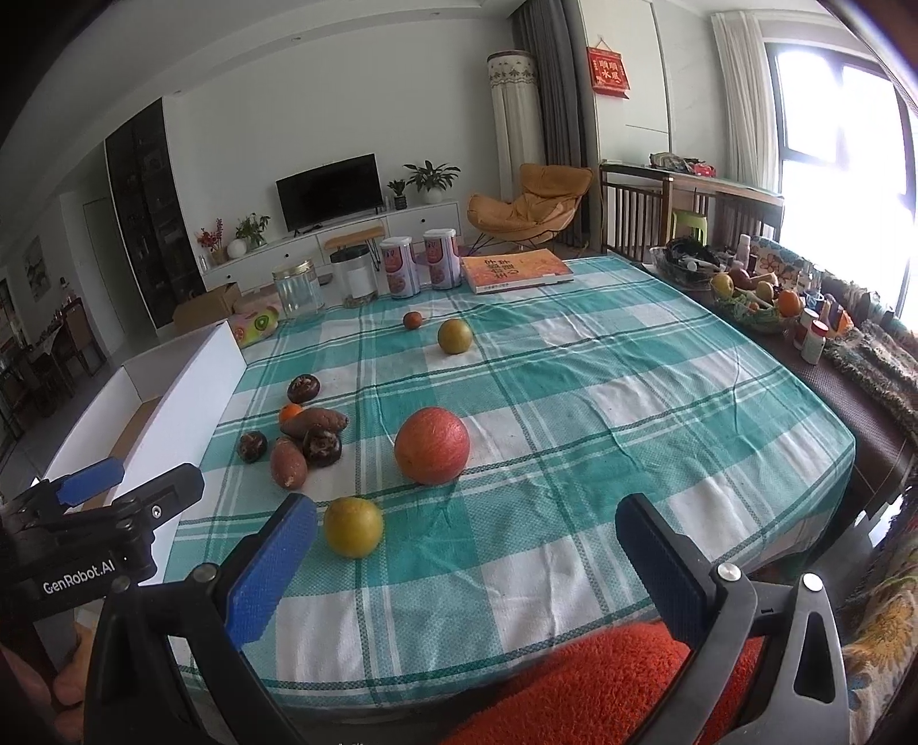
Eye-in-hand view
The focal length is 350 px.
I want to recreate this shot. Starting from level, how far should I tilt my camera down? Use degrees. 35
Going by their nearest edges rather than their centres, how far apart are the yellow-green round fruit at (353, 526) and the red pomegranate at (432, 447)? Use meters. 0.042
